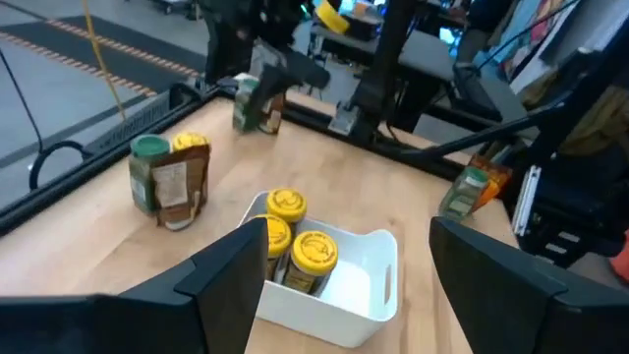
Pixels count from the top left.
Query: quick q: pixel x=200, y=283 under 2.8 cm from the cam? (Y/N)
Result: N
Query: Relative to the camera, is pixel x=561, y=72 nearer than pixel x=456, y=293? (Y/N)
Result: N
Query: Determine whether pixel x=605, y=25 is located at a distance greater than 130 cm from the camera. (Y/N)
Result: Y
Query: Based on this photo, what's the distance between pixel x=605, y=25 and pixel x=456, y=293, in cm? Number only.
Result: 459.1
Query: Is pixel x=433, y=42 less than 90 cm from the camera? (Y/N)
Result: N
